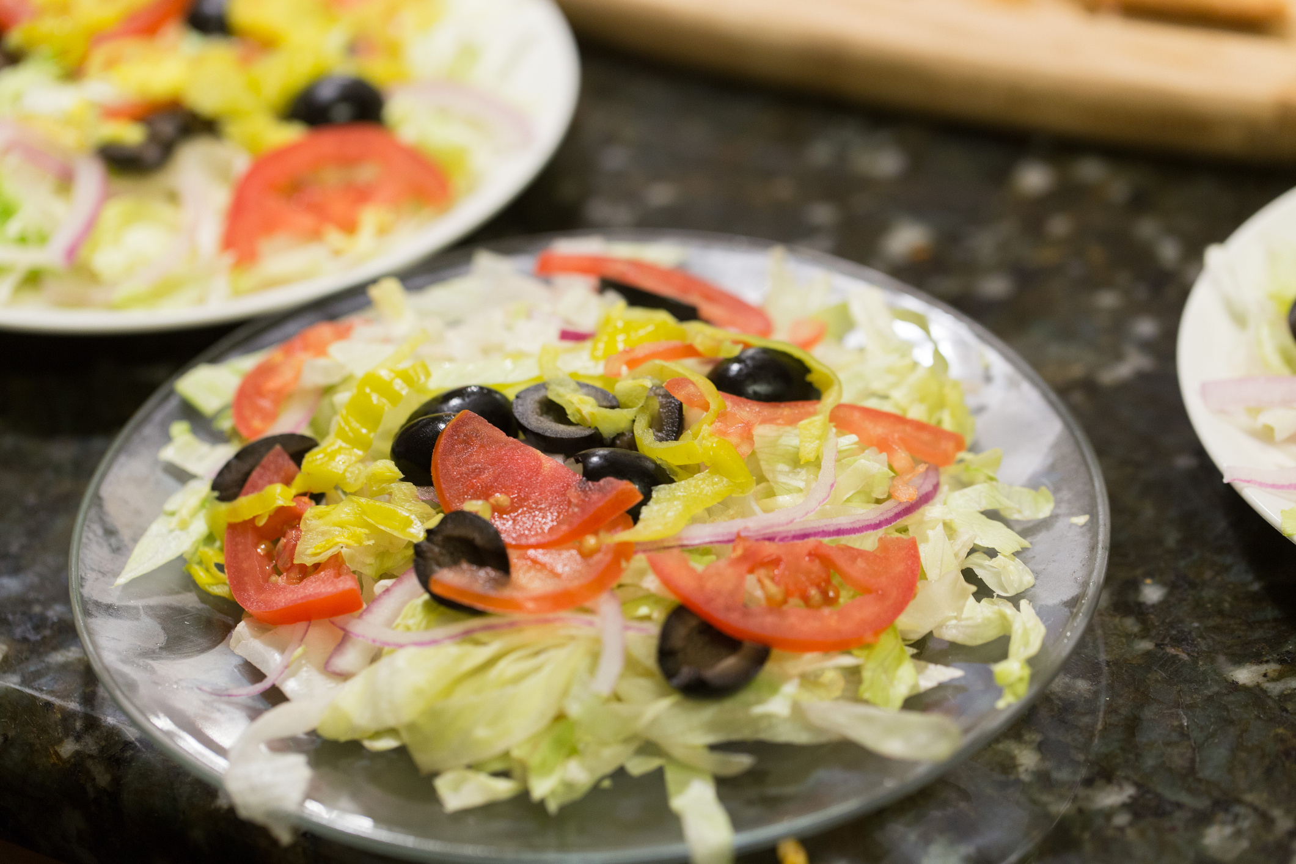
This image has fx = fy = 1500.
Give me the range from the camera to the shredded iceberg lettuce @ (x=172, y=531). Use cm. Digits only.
33.4

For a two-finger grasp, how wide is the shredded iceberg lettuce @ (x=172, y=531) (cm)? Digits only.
1.1

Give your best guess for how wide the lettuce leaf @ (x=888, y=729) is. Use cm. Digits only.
0.8

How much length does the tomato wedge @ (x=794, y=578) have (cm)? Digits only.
5.0

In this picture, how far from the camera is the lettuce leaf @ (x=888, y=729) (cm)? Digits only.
27.4

